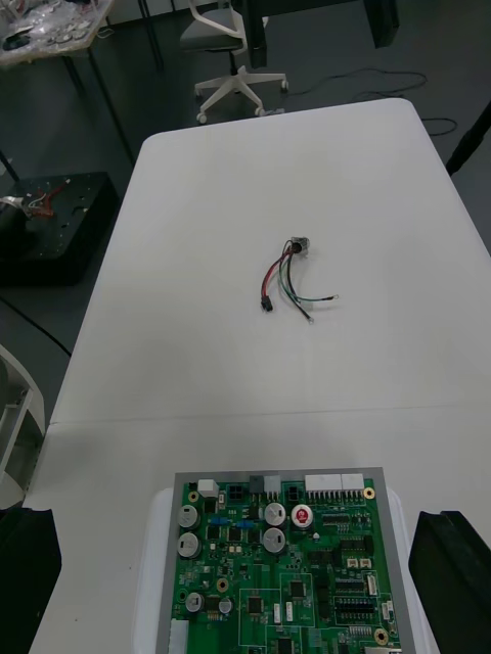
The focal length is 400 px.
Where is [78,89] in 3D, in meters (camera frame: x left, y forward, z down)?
(1.355, 3.337, -2.007)

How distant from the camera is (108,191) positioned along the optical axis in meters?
2.139

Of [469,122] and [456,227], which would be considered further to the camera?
[469,122]

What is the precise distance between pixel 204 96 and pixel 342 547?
321.5cm

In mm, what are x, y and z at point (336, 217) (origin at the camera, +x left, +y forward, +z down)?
(-190, 794, -220)

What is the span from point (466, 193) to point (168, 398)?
1931 mm

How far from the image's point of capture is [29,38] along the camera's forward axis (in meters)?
2.063

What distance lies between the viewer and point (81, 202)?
2037 millimetres

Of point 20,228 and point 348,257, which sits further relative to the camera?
point 20,228

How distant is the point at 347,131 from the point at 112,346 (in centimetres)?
76.1

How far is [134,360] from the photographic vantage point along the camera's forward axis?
663mm

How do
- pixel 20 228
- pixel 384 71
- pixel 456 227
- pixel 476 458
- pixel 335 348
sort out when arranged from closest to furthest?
pixel 476 458, pixel 335 348, pixel 456 227, pixel 20 228, pixel 384 71

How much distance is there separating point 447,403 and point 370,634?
328 mm

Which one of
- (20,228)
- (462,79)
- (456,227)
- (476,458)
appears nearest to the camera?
(476,458)

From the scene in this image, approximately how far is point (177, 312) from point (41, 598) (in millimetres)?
632

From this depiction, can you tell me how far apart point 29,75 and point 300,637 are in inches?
190.95

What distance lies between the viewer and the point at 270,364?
615 millimetres

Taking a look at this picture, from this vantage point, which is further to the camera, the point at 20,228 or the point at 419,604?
the point at 20,228

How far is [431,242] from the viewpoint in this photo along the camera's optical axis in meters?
0.712

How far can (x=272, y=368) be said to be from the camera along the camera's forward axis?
2.004 feet

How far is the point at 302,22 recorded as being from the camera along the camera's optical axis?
11.814 ft

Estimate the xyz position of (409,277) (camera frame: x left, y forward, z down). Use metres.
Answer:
(-0.285, 0.672, -0.085)

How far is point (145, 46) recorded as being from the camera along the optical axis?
3.756 m
